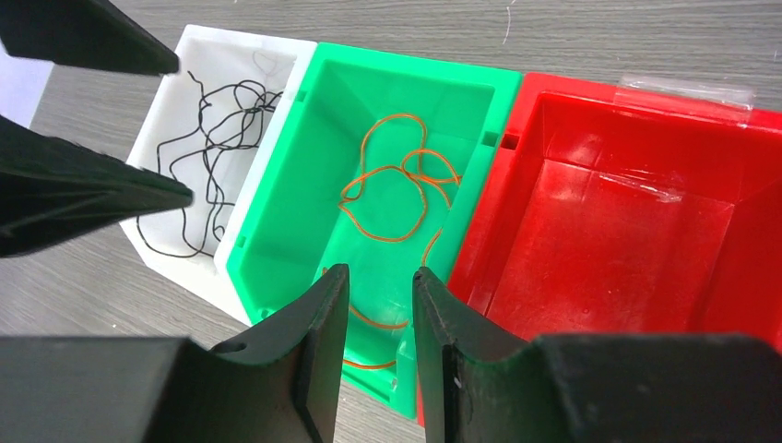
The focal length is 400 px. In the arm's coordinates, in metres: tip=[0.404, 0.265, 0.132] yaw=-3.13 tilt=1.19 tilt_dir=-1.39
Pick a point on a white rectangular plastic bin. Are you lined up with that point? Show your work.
White rectangular plastic bin: at (226, 57)
Going straight down, the gripper lands at: (447, 302)
Offset right in the picture ≈ -0.134 m
Offset up in the picture ≈ 0.168 m
Picture right, in the arm's axes = (cos(yaw), sin(yaw)) = (cos(-3.13), sin(-3.13)) = (-1.000, -0.012)
Picture up, in the arm's axes = (-sin(yaw), cos(yaw)) = (0.012, -1.000)
Move = offset right * picture right + offset up * picture up = -0.134 * (-1.000, -0.012) + 0.168 * (0.012, -1.000) = (0.136, -0.166) m
New position = tip + move = (0.404, 0.265) + (0.136, -0.166) = (0.540, 0.099) m
Length of the move = sqrt(0.136^2 + (-0.166)^2) = 0.215 m
Lined up (within 0.02 m)? 0.215 >= 0.02, so no
